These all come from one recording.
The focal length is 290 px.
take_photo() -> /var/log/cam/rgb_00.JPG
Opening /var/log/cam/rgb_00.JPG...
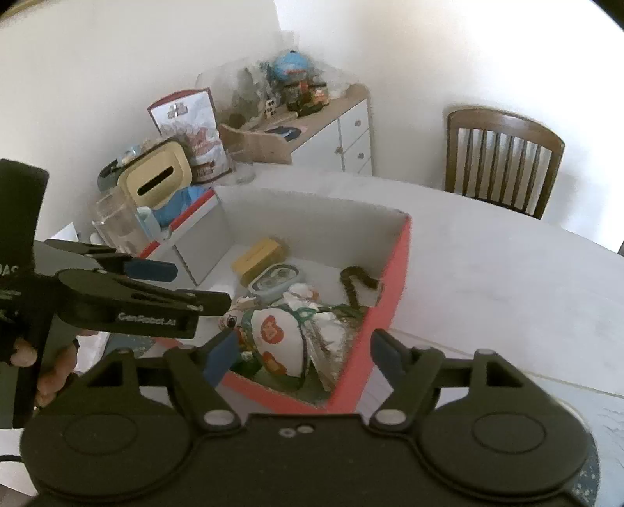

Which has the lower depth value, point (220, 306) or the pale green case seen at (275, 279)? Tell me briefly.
Going with point (220, 306).
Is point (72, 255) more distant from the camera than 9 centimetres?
Yep
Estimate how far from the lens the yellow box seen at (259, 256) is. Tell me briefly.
38.2 centimetres, roughly.
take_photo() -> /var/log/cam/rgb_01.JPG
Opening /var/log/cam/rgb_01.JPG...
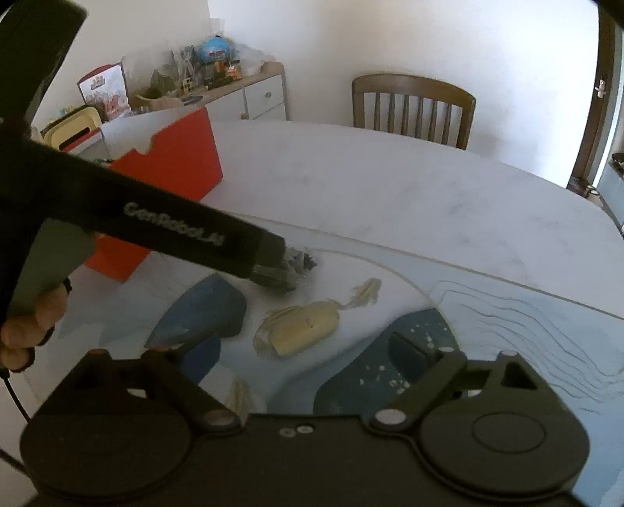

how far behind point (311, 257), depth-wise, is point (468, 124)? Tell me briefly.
By about 56.0 centimetres.
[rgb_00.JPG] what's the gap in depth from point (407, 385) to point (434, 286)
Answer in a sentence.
The gap is 27.1 centimetres.
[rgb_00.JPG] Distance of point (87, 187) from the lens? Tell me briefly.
Around 54.0 centimetres.
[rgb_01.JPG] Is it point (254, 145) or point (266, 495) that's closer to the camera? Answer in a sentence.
Point (266, 495) is nearer the lens.
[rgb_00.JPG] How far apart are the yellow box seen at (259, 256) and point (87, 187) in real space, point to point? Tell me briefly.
Best guess: 52.8 centimetres.
